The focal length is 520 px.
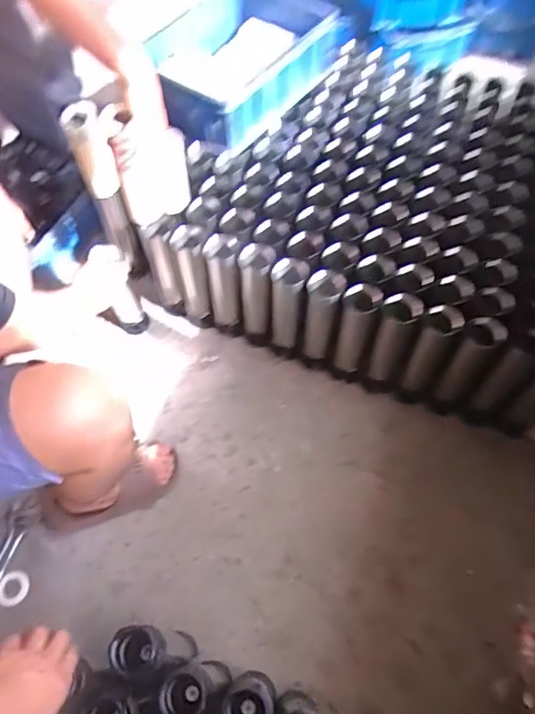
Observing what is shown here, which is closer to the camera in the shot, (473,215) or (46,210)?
(473,215)

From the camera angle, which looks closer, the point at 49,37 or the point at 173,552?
the point at 173,552

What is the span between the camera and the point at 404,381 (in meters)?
1.156

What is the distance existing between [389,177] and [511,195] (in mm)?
269

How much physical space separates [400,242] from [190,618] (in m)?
0.855

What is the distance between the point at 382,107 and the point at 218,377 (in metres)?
0.811

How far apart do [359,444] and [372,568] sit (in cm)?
25.9

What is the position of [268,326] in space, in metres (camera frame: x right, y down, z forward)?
(0.003, -0.072, 1.230)

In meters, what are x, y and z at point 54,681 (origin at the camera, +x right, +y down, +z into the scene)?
(-0.221, 0.336, 0.542)

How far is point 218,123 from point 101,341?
0.575 metres

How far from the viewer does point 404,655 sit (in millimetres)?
961

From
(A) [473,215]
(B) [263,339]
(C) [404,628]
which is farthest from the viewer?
(B) [263,339]

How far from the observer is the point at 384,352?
109.2 cm

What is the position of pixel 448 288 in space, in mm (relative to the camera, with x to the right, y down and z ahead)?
(359, -136, 1040)

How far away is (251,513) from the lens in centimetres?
109.5

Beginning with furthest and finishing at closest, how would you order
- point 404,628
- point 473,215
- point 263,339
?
point 263,339 > point 473,215 > point 404,628

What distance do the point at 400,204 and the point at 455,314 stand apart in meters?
0.292

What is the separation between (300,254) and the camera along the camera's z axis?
3.600 feet

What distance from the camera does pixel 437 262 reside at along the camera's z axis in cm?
105.6

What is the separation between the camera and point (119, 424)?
27.27 inches

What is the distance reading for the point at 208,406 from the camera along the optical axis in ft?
3.983

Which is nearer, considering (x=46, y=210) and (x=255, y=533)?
(x=255, y=533)

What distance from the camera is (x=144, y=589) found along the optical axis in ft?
3.360
